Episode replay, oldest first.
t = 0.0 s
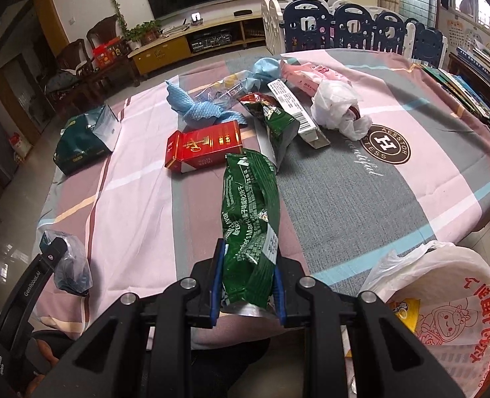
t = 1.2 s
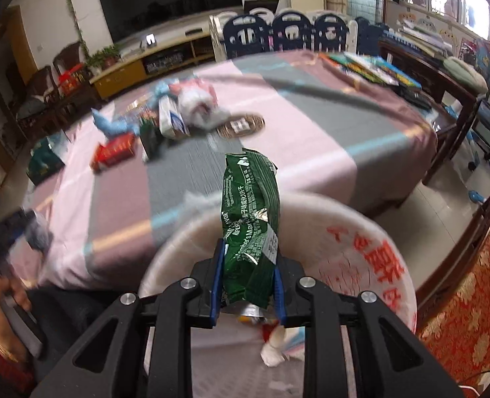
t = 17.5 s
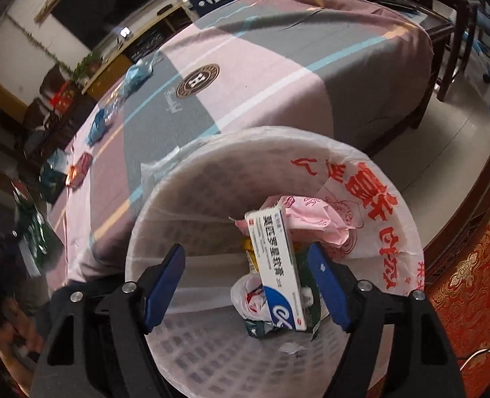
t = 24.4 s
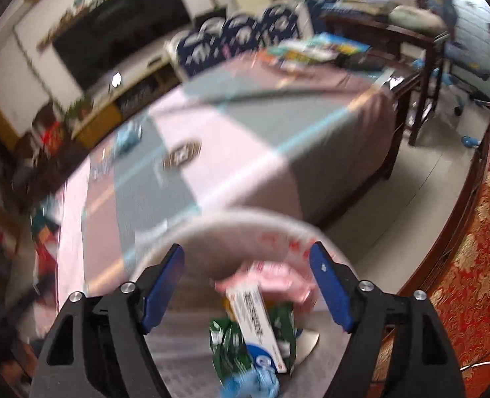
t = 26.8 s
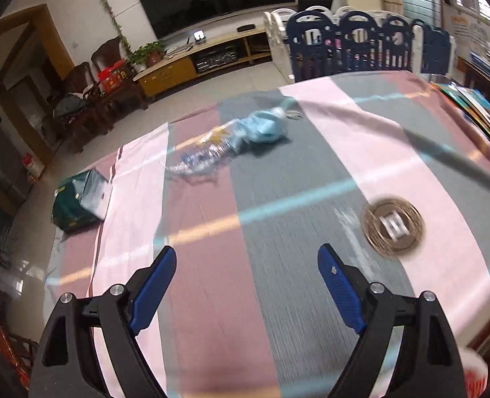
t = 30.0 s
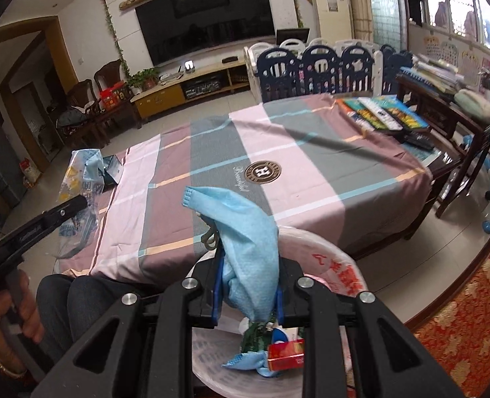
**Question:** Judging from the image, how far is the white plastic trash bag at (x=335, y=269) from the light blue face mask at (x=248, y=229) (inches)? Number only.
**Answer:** 10.1

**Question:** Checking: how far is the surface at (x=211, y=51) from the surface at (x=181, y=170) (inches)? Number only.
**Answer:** 97.1

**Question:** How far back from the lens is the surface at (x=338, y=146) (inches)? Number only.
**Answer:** 17.8

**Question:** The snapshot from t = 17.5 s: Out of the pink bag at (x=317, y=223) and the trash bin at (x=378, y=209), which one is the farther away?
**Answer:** pink bag

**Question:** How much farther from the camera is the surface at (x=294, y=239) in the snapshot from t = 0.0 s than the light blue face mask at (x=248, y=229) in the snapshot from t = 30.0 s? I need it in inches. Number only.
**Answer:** 3.6

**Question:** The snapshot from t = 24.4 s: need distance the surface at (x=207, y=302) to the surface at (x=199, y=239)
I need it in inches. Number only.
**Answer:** 5.7

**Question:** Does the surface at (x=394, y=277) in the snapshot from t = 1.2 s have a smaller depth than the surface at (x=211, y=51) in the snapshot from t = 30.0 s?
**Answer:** yes

